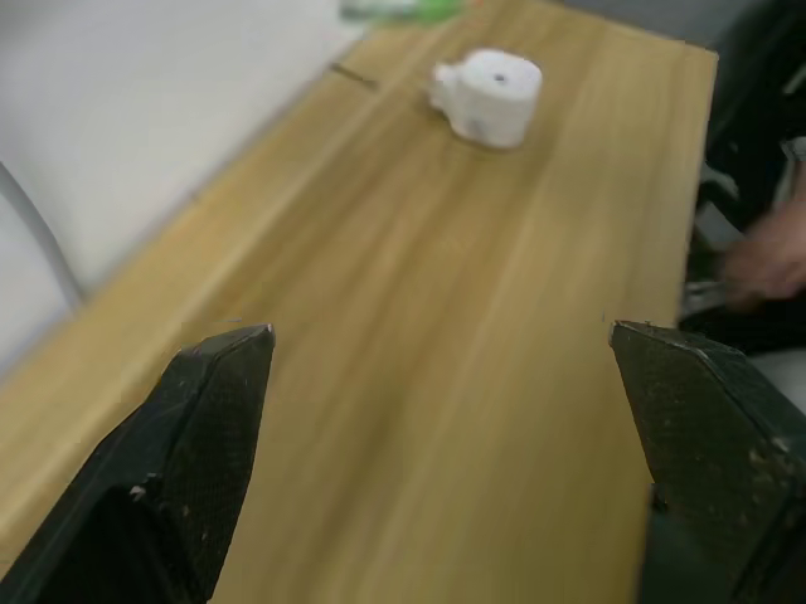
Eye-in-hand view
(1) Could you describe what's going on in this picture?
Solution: A gripper with two dark, textured fingers is held over a wooden surface, with a small white rounded object standing further along it. Part of something green and clear shows at the top edge, next to a pale wall or panel. On the right, beyond the edge of the wood, there is a blurry dark area with what looks like part of a hand.
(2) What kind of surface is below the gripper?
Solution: A light brown wooden surface
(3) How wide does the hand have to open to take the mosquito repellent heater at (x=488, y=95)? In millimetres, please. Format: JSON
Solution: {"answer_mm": 78}
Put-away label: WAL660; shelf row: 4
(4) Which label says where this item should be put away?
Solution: WAL660
